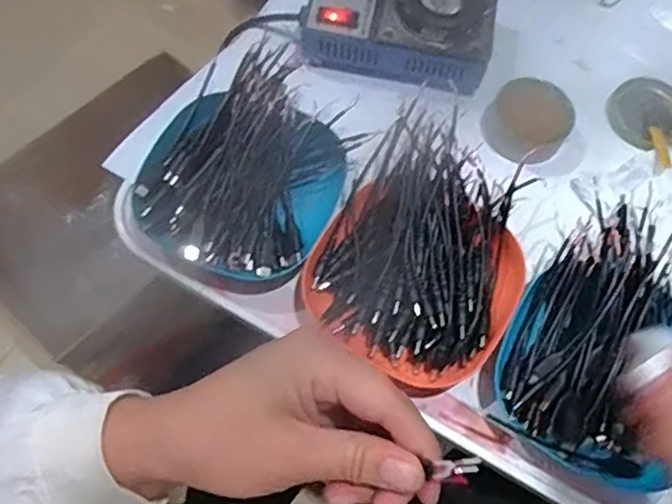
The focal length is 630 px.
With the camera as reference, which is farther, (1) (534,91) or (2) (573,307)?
(1) (534,91)

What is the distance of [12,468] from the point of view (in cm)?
28.0

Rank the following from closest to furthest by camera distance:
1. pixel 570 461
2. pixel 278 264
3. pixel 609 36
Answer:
pixel 570 461 → pixel 278 264 → pixel 609 36

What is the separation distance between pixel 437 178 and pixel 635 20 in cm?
29.4

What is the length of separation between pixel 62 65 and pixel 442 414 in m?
1.372

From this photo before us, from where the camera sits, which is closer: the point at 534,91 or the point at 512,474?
the point at 512,474

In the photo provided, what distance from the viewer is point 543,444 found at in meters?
0.397

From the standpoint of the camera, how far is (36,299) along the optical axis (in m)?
0.862

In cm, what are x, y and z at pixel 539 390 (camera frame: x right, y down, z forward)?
(13.4, 9.1, 40.4)

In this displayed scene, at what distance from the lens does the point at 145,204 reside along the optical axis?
447 millimetres

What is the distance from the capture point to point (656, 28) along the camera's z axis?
57.0 centimetres

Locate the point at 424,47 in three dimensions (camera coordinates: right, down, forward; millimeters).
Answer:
(70, -162, 495)

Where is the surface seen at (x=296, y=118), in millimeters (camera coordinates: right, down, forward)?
(-29, -100, 471)

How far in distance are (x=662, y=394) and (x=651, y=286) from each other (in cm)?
13.7

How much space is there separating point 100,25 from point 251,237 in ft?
3.802

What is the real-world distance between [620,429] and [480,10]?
1.083 feet

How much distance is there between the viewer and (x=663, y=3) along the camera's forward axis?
1.895 feet

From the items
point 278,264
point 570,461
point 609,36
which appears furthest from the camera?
point 609,36

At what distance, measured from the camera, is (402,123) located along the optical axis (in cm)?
45.8

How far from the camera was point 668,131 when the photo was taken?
0.510 m

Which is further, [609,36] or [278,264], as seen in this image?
[609,36]

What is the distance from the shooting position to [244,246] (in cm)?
44.0

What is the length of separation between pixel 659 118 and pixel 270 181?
1.073 ft
